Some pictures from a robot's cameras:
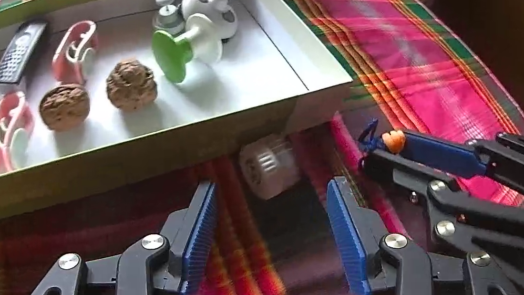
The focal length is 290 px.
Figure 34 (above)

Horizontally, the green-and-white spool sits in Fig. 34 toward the left.
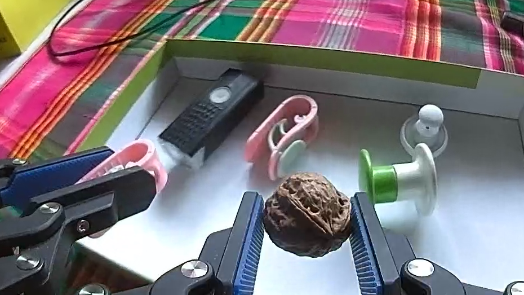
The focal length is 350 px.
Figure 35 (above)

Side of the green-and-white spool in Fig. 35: right.
